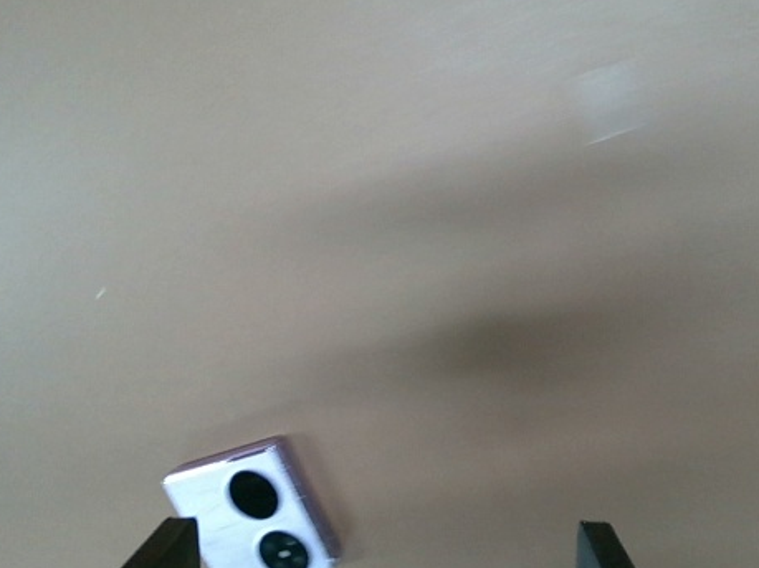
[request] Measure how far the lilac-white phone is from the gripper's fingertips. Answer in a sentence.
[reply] The Euclidean distance from the gripper fingertips to the lilac-white phone is 21.9 cm.
